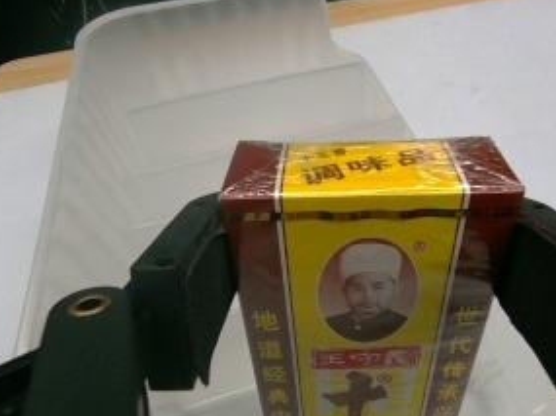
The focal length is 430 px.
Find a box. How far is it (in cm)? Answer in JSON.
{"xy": [369, 223], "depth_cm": 8.0}
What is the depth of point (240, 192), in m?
0.079
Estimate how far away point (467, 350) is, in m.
0.097
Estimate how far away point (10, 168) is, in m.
0.274
